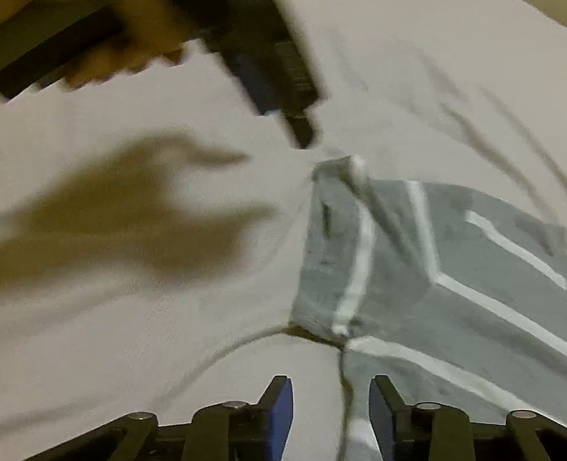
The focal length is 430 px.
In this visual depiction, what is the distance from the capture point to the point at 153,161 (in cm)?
34.1

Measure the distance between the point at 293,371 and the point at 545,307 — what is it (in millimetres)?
226

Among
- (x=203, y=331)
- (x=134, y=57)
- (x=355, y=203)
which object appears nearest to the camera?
(x=134, y=57)

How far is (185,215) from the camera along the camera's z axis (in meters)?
0.318

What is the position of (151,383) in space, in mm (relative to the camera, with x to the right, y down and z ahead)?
(-82, 90, 244)

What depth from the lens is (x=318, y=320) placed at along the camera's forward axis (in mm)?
284

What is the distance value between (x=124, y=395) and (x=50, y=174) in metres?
0.192

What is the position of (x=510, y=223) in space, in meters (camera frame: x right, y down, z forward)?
(0.210, -0.012, 0.367)

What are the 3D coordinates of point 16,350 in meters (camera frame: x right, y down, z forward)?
(-0.174, 0.069, 0.234)

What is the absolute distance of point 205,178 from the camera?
0.339 meters

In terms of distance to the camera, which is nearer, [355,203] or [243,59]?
[243,59]

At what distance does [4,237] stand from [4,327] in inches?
3.13

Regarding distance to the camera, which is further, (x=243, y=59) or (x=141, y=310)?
(x=141, y=310)

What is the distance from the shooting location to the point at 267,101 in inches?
8.88

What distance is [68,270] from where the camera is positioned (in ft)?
0.913

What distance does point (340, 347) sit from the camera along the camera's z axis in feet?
0.909

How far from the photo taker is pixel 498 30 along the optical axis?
2.069ft

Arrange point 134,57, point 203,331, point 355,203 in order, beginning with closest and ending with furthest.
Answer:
point 134,57, point 203,331, point 355,203

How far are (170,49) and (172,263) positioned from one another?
0.152m

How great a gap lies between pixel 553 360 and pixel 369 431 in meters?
0.174

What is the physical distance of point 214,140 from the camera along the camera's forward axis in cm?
36.1

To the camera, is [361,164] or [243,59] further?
[361,164]

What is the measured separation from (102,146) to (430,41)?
1.408ft
